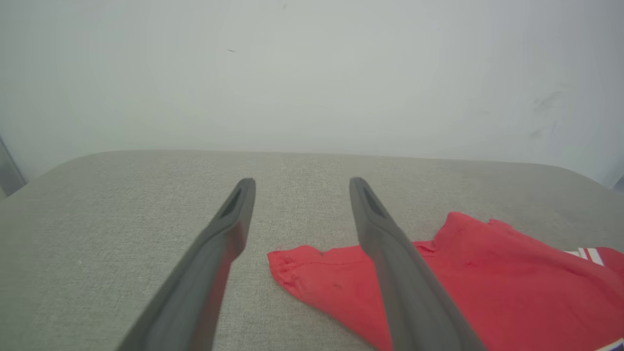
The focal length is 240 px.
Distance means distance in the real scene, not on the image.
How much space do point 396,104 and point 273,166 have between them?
1.210 ft

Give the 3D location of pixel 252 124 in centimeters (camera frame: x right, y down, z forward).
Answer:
(-14.1, -10.9, 58.5)

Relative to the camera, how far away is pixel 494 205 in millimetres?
344

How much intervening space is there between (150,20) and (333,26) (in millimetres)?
372

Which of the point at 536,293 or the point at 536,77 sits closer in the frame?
the point at 536,293

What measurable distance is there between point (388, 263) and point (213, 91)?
569 mm

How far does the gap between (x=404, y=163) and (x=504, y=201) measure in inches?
6.53

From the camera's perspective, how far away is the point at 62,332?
166 millimetres

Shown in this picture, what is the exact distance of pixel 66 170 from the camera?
1.198 ft

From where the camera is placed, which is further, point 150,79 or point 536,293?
point 150,79

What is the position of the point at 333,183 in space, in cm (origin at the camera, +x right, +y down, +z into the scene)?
(3.6, 2.3, 36.6)

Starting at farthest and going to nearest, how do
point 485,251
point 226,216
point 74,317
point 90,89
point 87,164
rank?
point 90,89, point 87,164, point 485,251, point 74,317, point 226,216

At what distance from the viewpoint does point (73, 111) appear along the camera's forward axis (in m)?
0.535

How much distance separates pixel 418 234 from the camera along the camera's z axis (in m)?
0.282

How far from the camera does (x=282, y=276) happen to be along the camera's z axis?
0.691ft

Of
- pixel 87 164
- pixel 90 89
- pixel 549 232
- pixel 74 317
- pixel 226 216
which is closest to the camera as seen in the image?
pixel 226 216

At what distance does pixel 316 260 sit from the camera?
0.222 meters

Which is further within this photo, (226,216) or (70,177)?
(70,177)

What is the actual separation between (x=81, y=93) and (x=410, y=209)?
720mm

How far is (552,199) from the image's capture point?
37.9cm

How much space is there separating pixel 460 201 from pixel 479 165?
0.184 m

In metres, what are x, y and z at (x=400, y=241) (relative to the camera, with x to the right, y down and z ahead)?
(0.028, 0.022, 0.072)

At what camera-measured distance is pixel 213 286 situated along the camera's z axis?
0.064 metres
